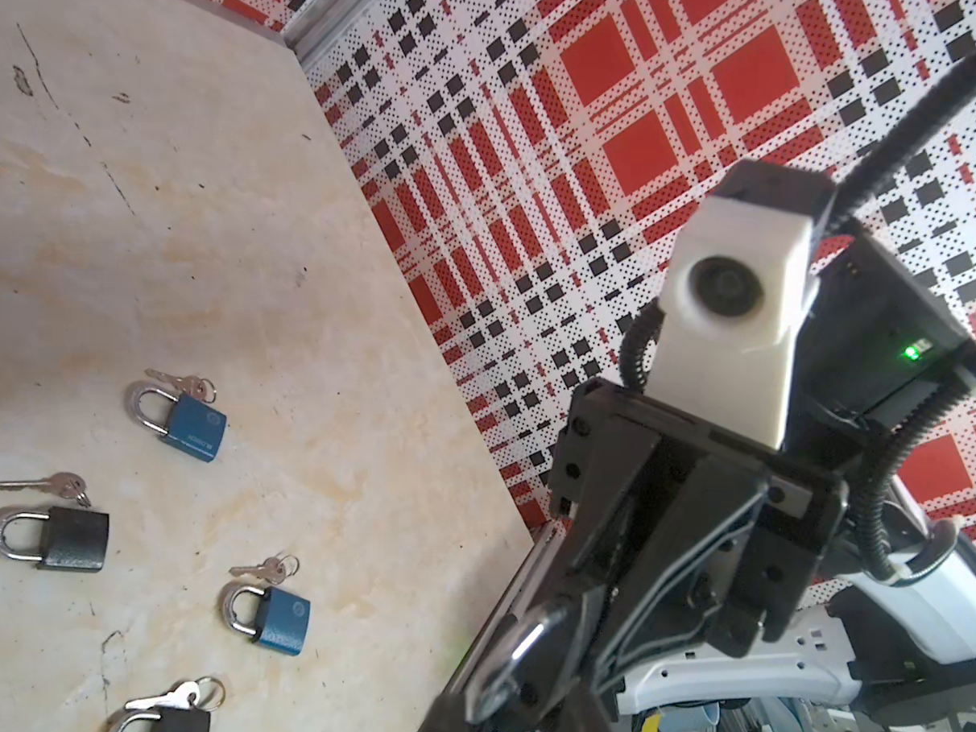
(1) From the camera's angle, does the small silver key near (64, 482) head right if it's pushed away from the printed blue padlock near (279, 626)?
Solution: no
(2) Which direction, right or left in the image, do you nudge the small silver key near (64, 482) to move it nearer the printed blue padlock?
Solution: right
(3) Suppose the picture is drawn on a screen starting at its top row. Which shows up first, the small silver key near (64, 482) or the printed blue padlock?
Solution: the small silver key
